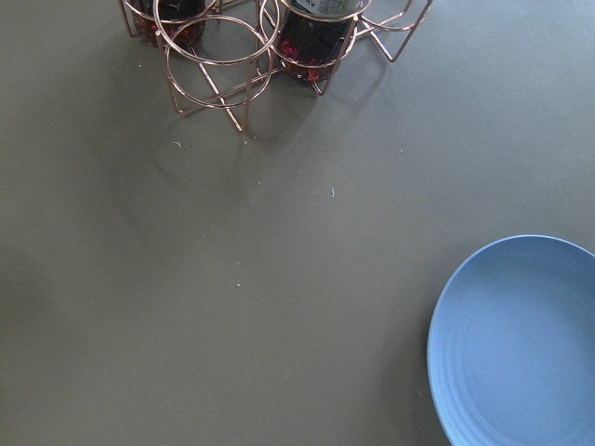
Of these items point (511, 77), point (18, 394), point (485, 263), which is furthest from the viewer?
point (511, 77)

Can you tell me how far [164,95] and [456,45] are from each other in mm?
283

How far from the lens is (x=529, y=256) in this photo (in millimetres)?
365

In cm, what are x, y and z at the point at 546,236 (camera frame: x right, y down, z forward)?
(20.4, 0.9, 35.4)

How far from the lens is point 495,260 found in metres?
0.361

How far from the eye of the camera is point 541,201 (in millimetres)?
399

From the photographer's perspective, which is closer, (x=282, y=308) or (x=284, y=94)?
(x=282, y=308)

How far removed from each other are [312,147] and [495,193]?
172 millimetres

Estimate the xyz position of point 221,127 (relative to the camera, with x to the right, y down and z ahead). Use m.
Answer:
(-0.066, -0.085, 0.374)

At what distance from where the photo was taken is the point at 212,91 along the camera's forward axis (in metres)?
0.380

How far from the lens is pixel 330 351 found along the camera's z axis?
0.344 m

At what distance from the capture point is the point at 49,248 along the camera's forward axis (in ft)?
1.098

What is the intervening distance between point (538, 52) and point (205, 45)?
13.03 inches

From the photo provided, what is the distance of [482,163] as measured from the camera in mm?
399

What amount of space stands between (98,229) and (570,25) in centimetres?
50.7

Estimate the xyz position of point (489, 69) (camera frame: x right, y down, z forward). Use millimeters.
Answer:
(188, -154, 424)

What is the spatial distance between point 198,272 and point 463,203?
239mm

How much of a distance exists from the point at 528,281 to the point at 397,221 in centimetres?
12.3

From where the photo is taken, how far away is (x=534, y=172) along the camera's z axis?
0.405 metres

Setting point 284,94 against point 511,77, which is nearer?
point 284,94

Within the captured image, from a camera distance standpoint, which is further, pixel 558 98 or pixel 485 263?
pixel 558 98

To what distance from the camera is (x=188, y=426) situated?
0.319 metres

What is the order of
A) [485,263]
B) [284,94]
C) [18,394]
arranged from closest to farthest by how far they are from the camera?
[18,394] → [485,263] → [284,94]
